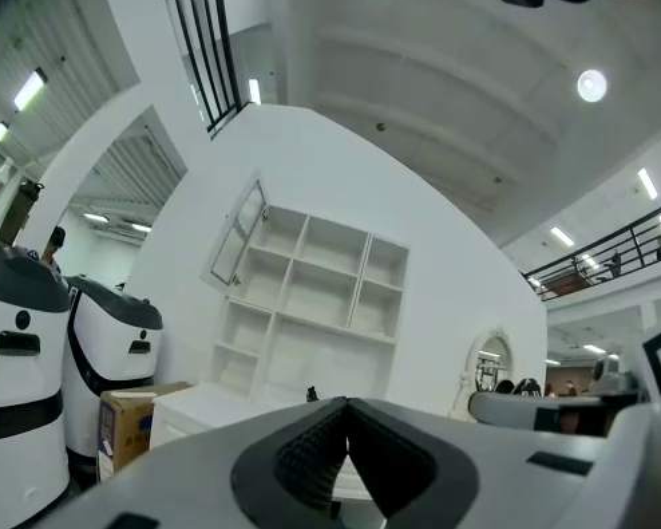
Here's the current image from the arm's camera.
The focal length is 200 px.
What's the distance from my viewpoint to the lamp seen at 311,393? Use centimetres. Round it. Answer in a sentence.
Measured from the camera, the lamp seen at 311,393 is 84 cm away.
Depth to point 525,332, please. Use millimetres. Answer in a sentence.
Looking through the camera, point 525,332 is about 1402 mm away.
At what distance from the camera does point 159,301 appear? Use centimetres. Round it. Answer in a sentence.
Point 159,301 lies at roughly 131 cm from the camera.
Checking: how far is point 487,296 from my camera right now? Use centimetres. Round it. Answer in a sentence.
Point 487,296 lies at roughly 151 cm from the camera.
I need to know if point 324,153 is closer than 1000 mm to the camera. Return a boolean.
false
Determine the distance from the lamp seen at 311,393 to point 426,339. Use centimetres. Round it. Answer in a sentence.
A string stretched from the lamp seen at 311,393 to point 426,339 would measure 94 cm.
